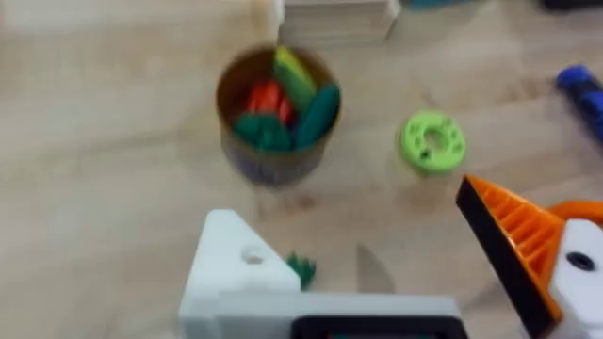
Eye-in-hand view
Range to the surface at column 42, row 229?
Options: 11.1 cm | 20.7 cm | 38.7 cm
38.7 cm
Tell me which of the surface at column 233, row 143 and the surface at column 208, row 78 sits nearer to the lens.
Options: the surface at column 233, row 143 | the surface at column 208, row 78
the surface at column 233, row 143
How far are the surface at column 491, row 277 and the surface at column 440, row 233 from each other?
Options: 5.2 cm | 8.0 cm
8.0 cm
